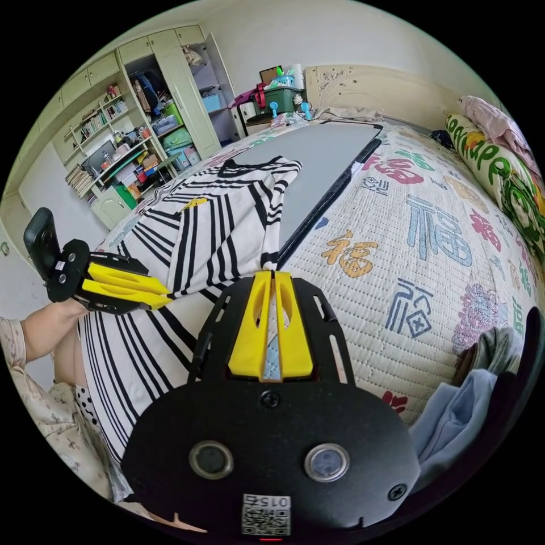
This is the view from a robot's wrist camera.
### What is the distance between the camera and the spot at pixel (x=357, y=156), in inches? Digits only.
17.7

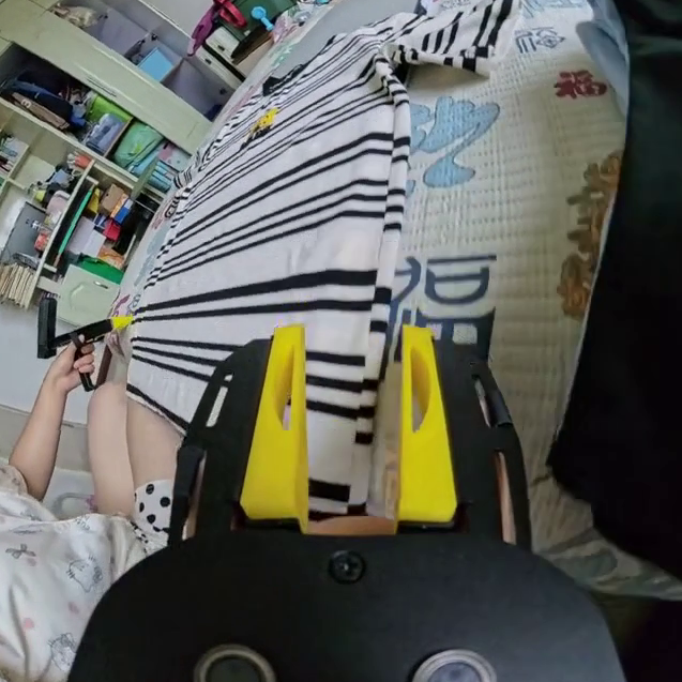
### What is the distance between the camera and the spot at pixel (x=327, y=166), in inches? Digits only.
18.5

